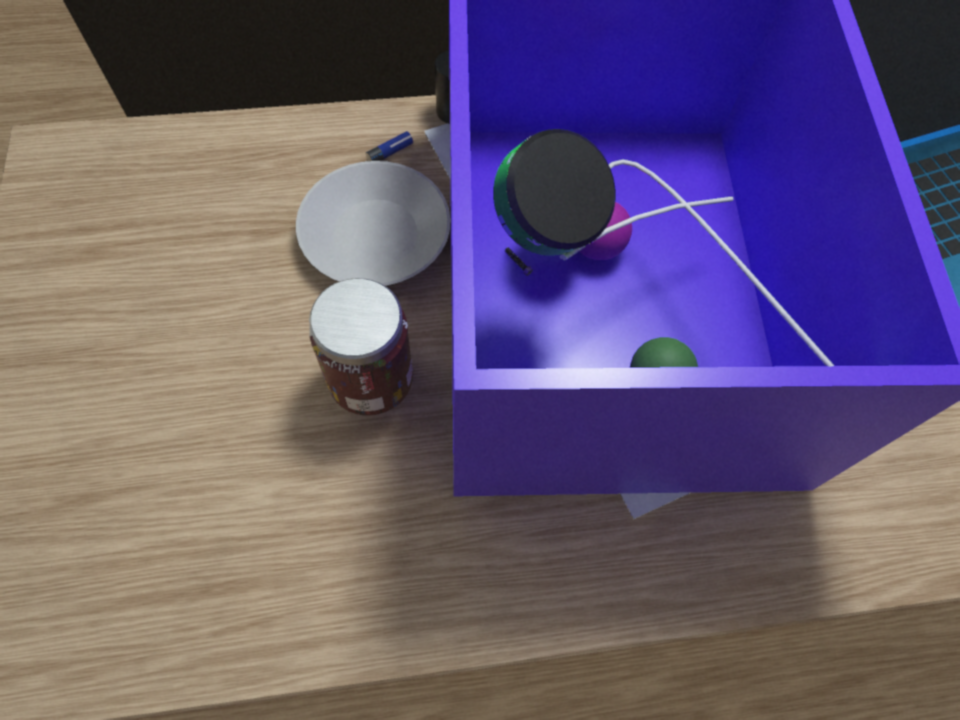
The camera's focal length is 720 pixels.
<question>Give me the depth of the battery @ (390, 147). I need it in centimetres. A rough figure will do.</question>
<answer>74</answer>
<question>How far does the bolt @ (519, 261) lie from the point of view of this shot, in centimetres? A rough figure will do.</question>
<answer>68</answer>
<question>how far away is the plate @ (373, 222) from the camera in this shot
I need it in centimetres. A rough figure will do.</question>
<answer>71</answer>
<question>Where along the depth axis is the jar @ (362, 345), counting from the camera, in centimetres? A rough figure will do.</question>
<answer>53</answer>
<question>Compute the depth of pixel (491, 354) in camera coordinates. I need it in centimetres. A rough figure will do.</question>
<answer>65</answer>
<question>For this photo, is pixel (40, 317) or pixel (378, 334) closer to the camera?</question>
<answer>pixel (378, 334)</answer>
<question>Find the distance between pixel (545, 592) and the camera. I need it in centimetres. A rough figure will do.</question>
<answer>56</answer>
